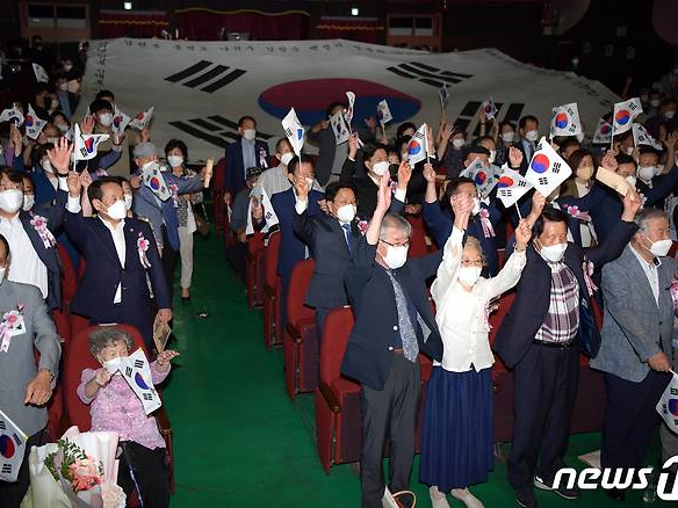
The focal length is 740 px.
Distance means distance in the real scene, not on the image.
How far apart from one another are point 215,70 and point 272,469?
980 centimetres

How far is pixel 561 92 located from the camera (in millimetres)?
12635

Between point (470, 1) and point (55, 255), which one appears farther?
point (470, 1)

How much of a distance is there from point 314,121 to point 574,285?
8.81 m

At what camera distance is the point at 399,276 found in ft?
13.2

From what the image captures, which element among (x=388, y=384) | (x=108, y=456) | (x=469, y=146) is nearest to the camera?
(x=108, y=456)

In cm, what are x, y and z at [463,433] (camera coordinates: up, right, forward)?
(-103, 72, 425)

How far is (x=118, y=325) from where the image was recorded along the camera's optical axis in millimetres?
4125

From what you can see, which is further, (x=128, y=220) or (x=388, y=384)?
(x=128, y=220)

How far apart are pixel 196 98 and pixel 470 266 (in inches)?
364

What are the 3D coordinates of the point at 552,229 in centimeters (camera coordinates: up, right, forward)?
(14, 117, 409)

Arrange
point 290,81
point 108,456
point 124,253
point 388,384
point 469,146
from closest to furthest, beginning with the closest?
point 108,456
point 388,384
point 124,253
point 469,146
point 290,81

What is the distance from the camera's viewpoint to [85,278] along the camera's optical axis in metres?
4.74

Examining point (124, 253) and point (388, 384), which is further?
point (124, 253)

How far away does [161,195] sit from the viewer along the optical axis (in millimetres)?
6197

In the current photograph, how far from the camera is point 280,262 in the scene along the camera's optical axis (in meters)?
6.03

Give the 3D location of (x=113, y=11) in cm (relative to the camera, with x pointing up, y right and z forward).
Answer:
(822, -763, 2491)

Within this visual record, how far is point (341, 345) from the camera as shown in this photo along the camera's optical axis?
4.62 metres

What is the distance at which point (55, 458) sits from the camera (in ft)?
10.6

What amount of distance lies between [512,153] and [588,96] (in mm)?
8018

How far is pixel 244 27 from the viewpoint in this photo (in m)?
26.7

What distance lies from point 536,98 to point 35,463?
11.0 meters

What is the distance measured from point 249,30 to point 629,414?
80.8ft
